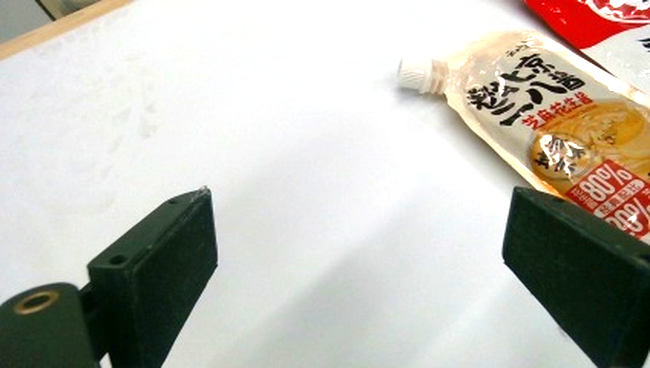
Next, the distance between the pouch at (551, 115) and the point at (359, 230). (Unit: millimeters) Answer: around 112 millimetres
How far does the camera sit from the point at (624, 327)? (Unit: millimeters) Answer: around 62 millimetres
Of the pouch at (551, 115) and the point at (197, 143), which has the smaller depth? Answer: the pouch at (551, 115)
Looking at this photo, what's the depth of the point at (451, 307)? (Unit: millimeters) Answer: around 136 millimetres
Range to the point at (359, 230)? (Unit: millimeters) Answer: around 159 millimetres
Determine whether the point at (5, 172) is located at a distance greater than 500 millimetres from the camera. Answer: no
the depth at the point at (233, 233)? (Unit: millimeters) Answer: around 168 millimetres
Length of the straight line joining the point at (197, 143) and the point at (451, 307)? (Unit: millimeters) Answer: around 166 millimetres
